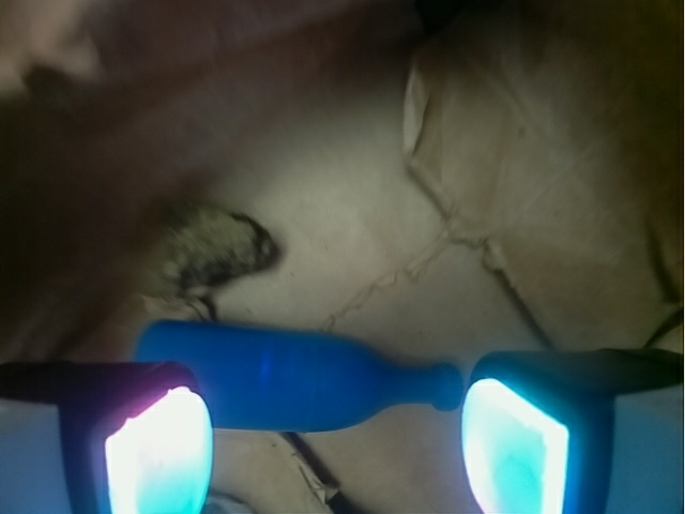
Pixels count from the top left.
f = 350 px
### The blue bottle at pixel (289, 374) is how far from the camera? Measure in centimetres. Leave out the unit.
10.8

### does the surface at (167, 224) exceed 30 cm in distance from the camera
No

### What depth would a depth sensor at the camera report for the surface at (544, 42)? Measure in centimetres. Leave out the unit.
11.9

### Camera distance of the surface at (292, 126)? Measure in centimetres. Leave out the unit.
13.4

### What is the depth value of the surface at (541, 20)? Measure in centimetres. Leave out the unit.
11.4

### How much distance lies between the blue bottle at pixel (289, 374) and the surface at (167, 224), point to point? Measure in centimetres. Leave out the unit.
7.2

